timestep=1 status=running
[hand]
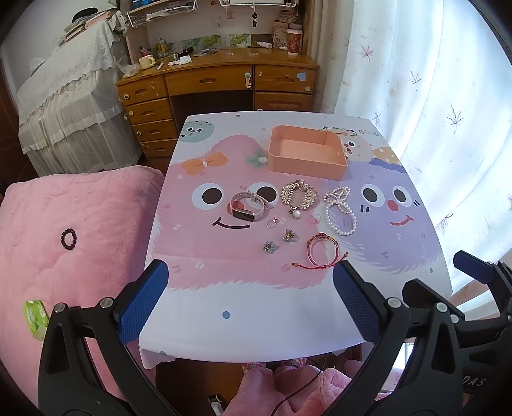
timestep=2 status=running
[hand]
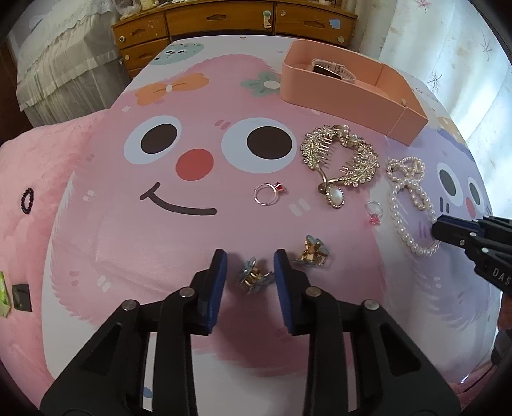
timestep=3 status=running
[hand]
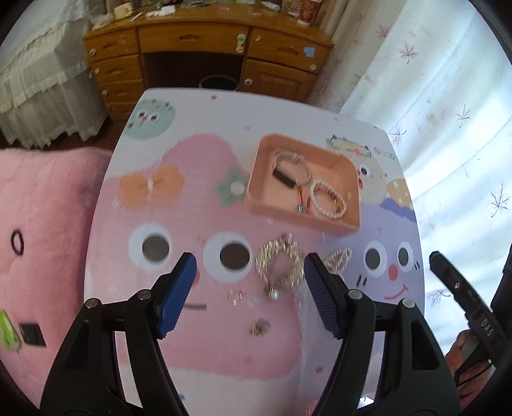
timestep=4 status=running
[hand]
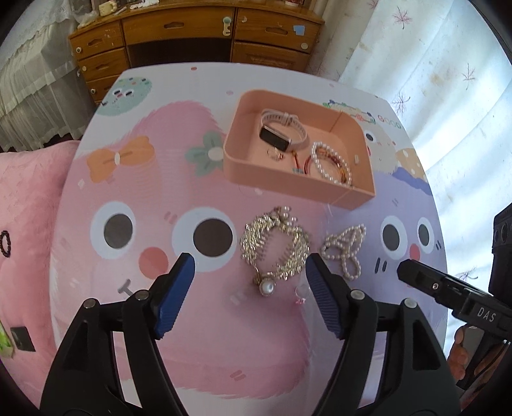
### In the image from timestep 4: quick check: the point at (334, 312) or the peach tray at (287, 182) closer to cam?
The point at (334, 312).

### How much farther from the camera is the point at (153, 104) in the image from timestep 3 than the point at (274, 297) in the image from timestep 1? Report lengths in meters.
0.062 meters.

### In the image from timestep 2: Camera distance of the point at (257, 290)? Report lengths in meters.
0.121 meters.

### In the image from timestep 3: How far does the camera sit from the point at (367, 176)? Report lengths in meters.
0.371 meters.

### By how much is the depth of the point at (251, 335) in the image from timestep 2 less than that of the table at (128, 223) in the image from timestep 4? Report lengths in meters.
0.084 meters.

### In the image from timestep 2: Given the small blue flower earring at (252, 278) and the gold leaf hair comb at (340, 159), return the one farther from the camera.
The gold leaf hair comb.

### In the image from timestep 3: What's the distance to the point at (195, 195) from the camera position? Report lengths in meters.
0.289 meters.

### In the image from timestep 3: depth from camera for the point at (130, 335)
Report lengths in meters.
0.048 meters.

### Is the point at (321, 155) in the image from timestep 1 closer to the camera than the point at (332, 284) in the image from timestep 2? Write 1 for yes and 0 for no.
0

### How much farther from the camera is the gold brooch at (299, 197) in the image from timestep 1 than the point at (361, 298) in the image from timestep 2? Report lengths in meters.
0.286 meters.

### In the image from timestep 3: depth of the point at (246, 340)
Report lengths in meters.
0.219 meters.

